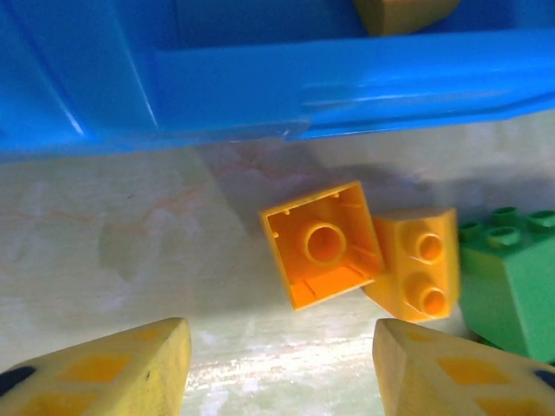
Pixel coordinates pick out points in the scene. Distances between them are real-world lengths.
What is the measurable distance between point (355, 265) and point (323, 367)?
4.7 cm

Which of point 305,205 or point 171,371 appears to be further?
point 305,205

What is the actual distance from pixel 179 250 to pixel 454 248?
9.5 centimetres

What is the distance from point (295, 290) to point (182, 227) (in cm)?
4.5

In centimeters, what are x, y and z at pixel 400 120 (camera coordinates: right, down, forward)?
(3.6, -2.5, 9.9)

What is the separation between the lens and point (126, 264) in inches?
4.62

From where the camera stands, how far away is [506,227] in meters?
0.115

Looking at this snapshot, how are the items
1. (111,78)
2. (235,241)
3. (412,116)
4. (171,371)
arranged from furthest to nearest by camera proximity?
1. (235,241)
2. (412,116)
3. (171,371)
4. (111,78)

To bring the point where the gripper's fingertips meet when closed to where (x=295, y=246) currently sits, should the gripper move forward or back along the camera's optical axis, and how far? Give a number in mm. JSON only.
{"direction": "forward", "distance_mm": 18}

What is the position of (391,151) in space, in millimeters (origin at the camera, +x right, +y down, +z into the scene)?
(43, -21, 128)

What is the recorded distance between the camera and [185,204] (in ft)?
0.389

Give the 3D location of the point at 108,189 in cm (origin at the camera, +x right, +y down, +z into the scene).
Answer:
(-5.7, -0.6, 11.5)

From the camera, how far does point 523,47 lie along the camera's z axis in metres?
0.072

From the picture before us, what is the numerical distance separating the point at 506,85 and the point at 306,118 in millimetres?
46

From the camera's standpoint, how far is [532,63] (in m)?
0.072

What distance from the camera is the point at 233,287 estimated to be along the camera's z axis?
123mm

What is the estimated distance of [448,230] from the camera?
108 mm

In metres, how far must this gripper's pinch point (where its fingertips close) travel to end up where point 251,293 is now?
0.031

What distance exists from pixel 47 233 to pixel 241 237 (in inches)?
2.55

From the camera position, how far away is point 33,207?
11.2cm

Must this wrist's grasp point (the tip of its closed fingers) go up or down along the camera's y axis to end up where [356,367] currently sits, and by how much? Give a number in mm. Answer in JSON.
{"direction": "down", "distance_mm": 32}

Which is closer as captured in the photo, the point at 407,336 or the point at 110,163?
the point at 407,336

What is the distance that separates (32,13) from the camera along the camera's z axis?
41mm

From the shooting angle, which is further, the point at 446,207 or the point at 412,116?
the point at 446,207

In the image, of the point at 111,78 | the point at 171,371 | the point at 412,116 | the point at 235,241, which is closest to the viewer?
the point at 111,78

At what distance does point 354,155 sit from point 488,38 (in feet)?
0.196

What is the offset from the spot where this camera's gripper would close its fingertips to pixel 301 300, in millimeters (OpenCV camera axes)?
(6, -1, 11)
